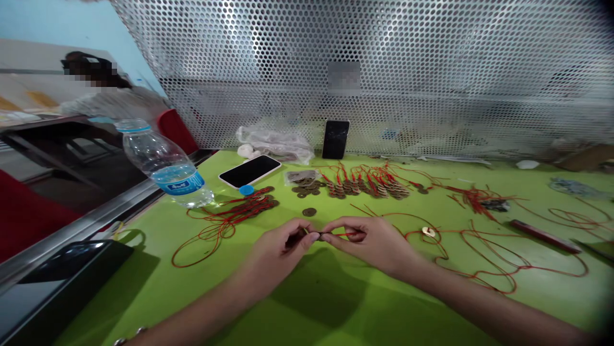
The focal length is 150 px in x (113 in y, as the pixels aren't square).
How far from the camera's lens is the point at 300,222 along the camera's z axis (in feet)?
0.670

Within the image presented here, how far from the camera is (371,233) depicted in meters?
0.178

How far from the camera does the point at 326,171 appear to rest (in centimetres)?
45.8

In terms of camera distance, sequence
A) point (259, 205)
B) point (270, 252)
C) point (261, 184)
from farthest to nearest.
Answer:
point (261, 184), point (259, 205), point (270, 252)

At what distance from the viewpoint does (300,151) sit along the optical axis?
19.31 inches

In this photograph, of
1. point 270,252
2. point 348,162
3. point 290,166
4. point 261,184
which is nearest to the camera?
point 270,252

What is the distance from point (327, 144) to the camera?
501 mm

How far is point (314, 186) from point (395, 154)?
398 millimetres

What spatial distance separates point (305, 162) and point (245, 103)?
0.299 meters

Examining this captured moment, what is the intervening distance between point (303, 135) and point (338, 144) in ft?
0.417

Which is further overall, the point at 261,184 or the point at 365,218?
the point at 261,184

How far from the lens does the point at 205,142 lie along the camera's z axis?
562mm

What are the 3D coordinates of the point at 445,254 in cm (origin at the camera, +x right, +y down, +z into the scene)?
(23.0, 18.3, 25.4)

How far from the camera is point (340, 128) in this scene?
479 millimetres

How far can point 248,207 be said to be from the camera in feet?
1.049

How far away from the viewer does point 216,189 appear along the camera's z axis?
37.0 cm

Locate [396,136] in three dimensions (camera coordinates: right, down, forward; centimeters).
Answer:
(30.3, -16.5, 52.7)

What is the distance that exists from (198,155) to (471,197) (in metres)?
0.868

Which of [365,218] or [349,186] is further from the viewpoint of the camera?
[349,186]

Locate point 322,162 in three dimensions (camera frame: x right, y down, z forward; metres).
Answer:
(0.045, -0.043, 0.513)

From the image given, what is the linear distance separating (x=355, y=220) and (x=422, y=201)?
0.276 meters

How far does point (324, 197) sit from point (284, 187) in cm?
10.8

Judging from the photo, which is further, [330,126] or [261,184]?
[330,126]
